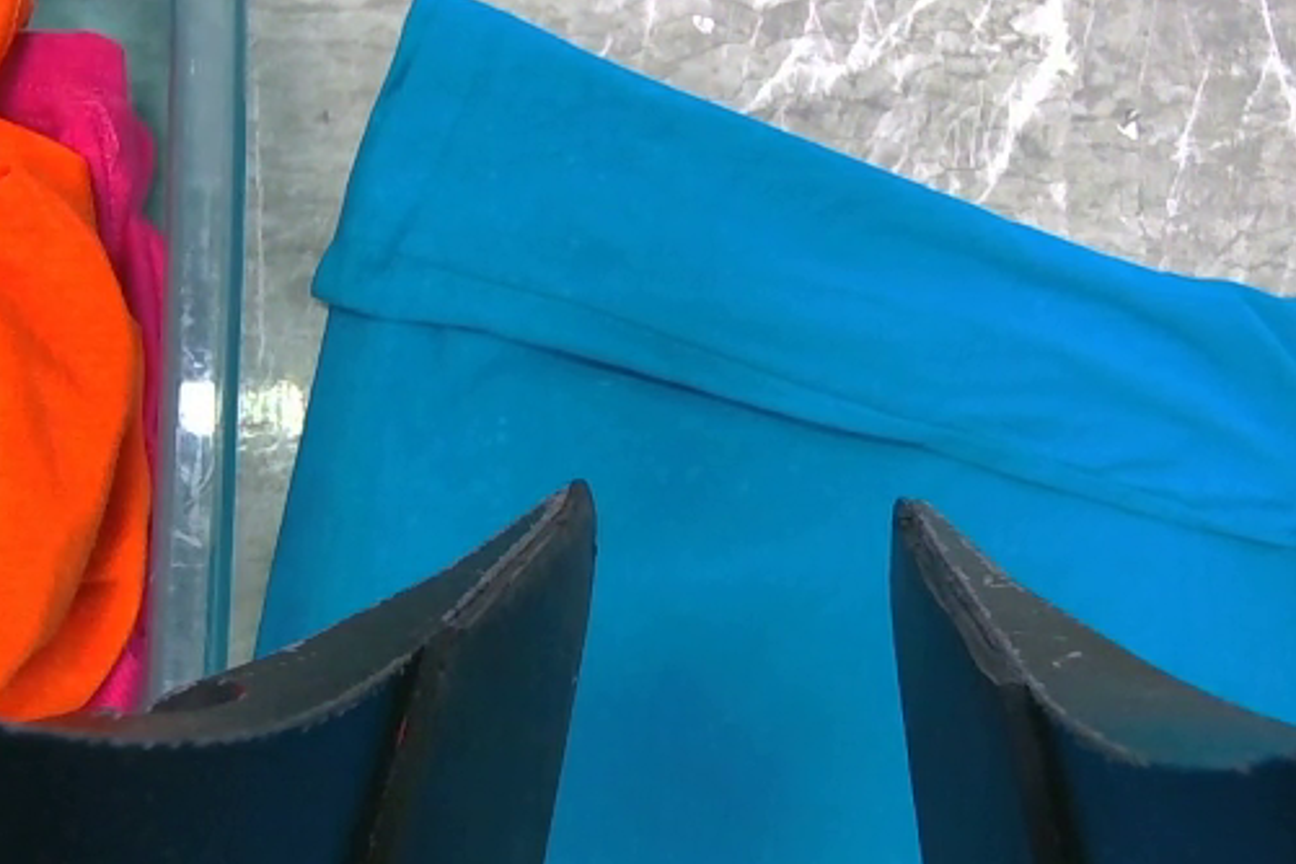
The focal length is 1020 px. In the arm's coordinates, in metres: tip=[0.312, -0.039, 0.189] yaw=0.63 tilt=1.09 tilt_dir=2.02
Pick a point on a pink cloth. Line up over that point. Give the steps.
Pink cloth: pixel (63, 81)
Going straight down, the gripper lands at: (572, 548)
Offset right in the image ≈ -0.140 m
Offset up in the image ≈ 0.115 m
Image right, in the arm's axes = (cos(yaw), sin(yaw)) = (cos(0.63), sin(0.63)) = (0.808, 0.589)
Image up, in the arm's axes = (-sin(yaw), cos(yaw)) = (-0.589, 0.808)
Move = offset right · image right + offset up · image up = -0.140 · (0.808, 0.589) + 0.115 · (-0.589, 0.808) = (-0.181, 0.010) m
Goal = tip + move = (0.312, -0.039) + (-0.181, 0.010) = (0.131, -0.029) m
Distance to move = √((-0.181)² + 0.010²) = 0.181 m
Lined up before moving (within 0.02 m)? 0.181 ≥ 0.02, so no
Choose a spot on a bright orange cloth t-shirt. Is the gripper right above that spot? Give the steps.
Bright orange cloth t-shirt: pixel (50, 443)
Going straight down, the gripper lands at: (572, 548)
Offset right in the image ≈ -0.119 m
Offset up in the image ≈ 0.018 m
Image right, in the arm's axes = (cos(yaw), sin(yaw)) = (cos(0.63), sin(0.63)) = (0.808, 0.589)
Image up, in the arm's axes = (-sin(yaw), cos(yaw)) = (-0.589, 0.808)
Move = offset right · image right + offset up · image up = -0.119 · (0.808, 0.589) + 0.018 · (-0.589, 0.808) = (-0.107, -0.056) m
Goal = tip + move = (0.312, -0.039) + (-0.107, -0.056) = (0.205, -0.095) m
Distance to move = √((-0.107)² + (-0.056)²) = 0.121 m
Lined up (within 0.02 m)? 0.121 ≥ 0.02, so no
